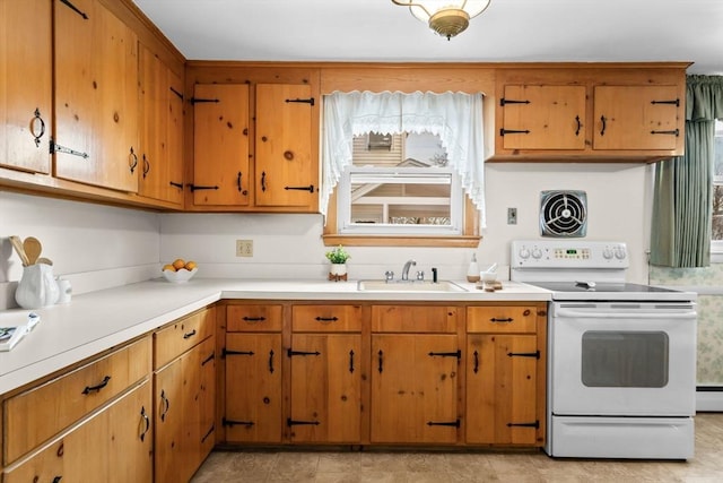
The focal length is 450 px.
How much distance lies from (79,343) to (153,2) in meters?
1.65

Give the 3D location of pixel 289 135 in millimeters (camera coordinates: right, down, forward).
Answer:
(-440, -652, 2740)

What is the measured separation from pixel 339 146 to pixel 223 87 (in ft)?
2.63

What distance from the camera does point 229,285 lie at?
2.58m

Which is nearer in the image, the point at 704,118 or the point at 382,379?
the point at 382,379

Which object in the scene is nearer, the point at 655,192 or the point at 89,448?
the point at 89,448

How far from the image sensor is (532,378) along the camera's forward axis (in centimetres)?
242

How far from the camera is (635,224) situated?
3.03m

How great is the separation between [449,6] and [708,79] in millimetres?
2402

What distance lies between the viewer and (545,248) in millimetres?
2963

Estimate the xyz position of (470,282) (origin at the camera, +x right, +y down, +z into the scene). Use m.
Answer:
(0.71, 0.26, 2.89)

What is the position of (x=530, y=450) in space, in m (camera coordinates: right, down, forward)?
(0.94, 1.16, 2.48)

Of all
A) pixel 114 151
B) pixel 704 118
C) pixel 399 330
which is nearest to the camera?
pixel 114 151

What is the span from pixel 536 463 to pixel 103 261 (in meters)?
2.54

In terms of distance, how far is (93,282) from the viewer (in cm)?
228

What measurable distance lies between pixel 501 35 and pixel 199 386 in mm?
2373

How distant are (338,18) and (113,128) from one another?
3.87 ft

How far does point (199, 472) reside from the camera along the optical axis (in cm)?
225

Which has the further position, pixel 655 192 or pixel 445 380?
pixel 655 192

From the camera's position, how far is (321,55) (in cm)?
268

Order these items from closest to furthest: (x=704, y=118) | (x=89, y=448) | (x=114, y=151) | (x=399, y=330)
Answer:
(x=89, y=448)
(x=114, y=151)
(x=399, y=330)
(x=704, y=118)

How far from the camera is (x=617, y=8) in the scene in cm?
212

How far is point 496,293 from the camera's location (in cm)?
239
